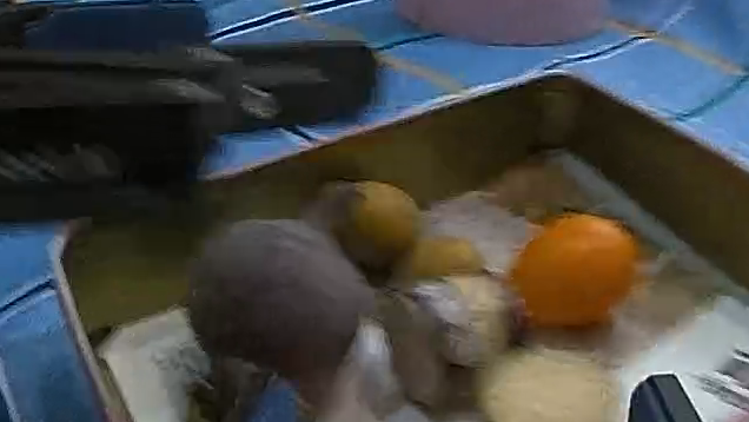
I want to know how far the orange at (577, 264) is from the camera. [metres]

0.211

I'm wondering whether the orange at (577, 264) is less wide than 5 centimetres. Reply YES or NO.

YES.

